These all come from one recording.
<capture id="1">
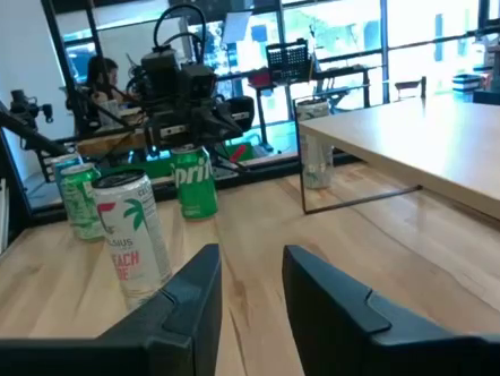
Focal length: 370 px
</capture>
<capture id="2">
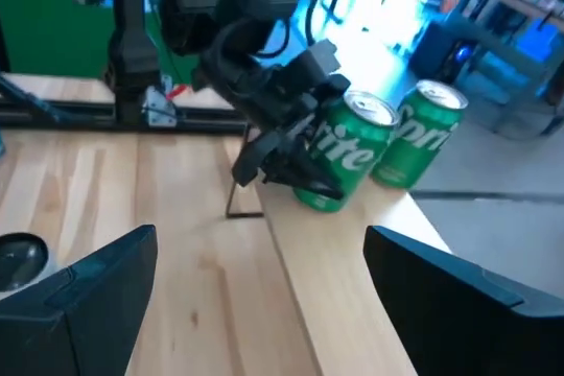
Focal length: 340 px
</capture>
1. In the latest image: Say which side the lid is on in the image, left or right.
right
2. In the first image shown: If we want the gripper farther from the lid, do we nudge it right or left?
right
